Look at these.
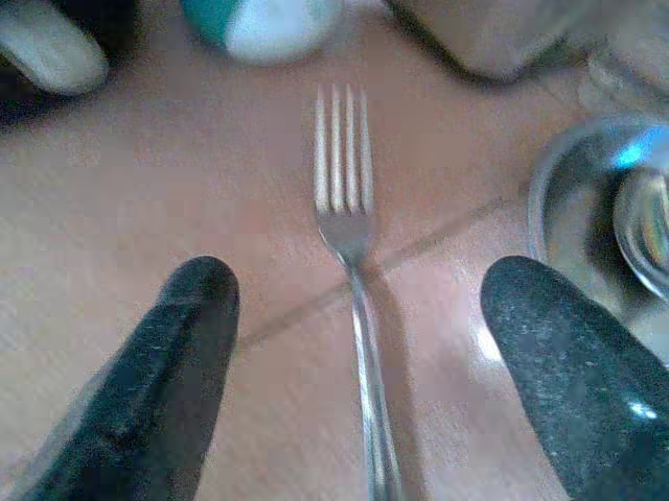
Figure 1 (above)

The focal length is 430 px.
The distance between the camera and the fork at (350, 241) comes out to 16.5 cm.
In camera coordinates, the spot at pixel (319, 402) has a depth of 13.6 cm.
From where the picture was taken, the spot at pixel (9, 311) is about 13.6 cm away.
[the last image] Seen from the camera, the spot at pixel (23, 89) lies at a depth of 14.9 cm.
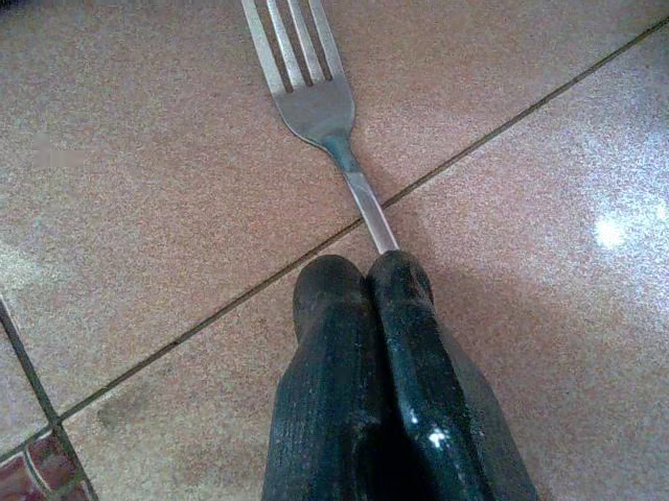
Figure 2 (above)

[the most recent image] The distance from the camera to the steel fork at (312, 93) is 12.5 cm.
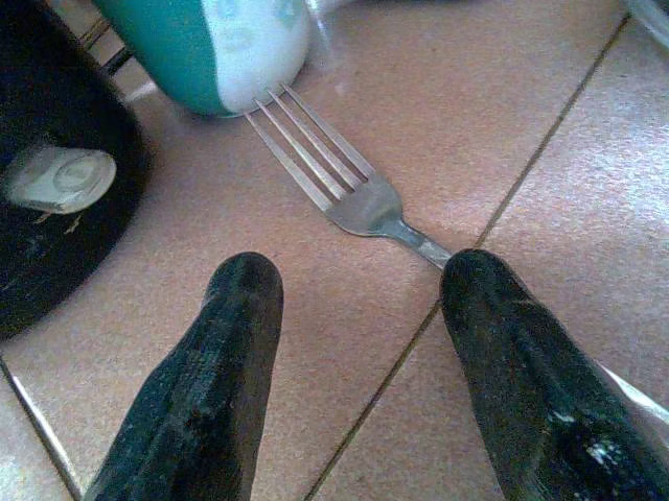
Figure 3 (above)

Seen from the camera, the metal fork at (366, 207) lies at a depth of 13.5 cm.
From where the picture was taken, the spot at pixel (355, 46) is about 18.6 cm away.
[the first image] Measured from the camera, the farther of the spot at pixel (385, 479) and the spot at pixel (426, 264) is the spot at pixel (426, 264).
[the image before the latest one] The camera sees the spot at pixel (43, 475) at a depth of 9.5 cm.
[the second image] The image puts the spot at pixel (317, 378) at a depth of 6.1 cm.
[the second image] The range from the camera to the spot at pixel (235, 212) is 11.4 cm.
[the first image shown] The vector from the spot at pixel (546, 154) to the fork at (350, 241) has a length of 8.6 cm.
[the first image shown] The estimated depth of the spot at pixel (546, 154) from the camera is 16.6 cm.
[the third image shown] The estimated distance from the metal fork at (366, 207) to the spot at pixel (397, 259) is 2.2 cm.
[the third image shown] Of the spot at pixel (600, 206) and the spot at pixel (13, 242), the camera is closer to the spot at pixel (600, 206).
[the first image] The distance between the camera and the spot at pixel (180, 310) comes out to 7.5 cm.
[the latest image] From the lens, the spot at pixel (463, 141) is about 13.7 cm away.
